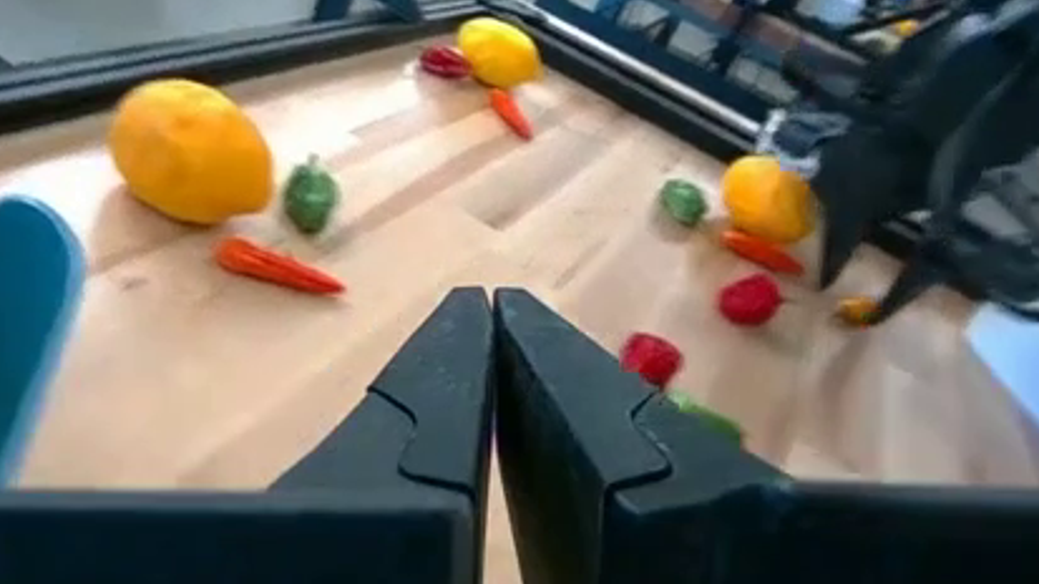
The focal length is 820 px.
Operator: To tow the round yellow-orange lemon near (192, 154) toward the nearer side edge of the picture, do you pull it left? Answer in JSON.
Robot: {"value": "yes"}
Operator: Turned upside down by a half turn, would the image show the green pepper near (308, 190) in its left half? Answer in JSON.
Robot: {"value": "no"}
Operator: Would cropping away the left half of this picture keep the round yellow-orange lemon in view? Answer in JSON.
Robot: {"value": "no"}
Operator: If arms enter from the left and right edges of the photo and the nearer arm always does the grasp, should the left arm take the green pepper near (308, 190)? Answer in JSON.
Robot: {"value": "yes"}
